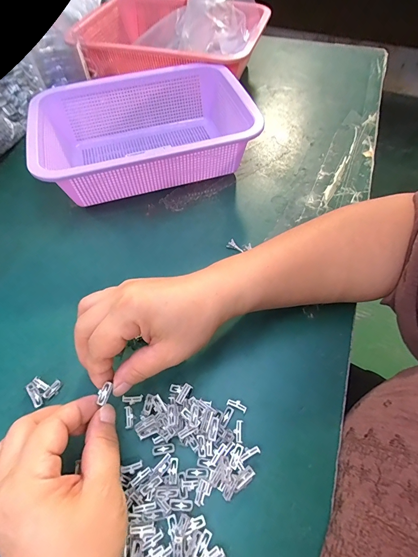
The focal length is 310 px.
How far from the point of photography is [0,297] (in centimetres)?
32.1

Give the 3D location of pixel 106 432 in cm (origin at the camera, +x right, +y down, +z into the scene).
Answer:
(-6.7, 10.1, 20.0)

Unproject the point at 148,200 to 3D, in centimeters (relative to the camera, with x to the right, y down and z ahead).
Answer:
(-7.7, -9.9, 39.1)

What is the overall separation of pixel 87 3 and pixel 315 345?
0.69m

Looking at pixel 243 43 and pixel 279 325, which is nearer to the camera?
pixel 279 325

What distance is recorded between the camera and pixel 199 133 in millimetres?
464

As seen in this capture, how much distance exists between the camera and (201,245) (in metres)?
0.35

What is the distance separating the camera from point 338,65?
55.8cm

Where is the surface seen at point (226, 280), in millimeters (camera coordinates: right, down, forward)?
(13, 1, 229)

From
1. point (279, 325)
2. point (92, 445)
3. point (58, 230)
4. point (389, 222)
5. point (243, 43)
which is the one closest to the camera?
point (92, 445)

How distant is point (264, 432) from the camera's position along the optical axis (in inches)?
9.54

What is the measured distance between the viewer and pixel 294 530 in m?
0.21

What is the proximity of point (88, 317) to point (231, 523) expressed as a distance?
175 millimetres

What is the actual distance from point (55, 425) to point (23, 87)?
49.7 cm

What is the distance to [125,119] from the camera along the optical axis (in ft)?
1.49

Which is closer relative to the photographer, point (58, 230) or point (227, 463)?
point (227, 463)

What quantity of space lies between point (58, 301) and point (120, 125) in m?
0.29

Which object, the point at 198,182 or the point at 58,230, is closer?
the point at 58,230

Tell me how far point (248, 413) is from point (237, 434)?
0.065ft

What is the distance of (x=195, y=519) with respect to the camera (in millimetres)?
209

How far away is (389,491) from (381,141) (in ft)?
5.89

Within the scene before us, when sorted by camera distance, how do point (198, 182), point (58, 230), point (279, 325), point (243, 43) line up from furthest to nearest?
point (243, 43)
point (198, 182)
point (58, 230)
point (279, 325)

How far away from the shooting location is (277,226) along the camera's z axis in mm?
359
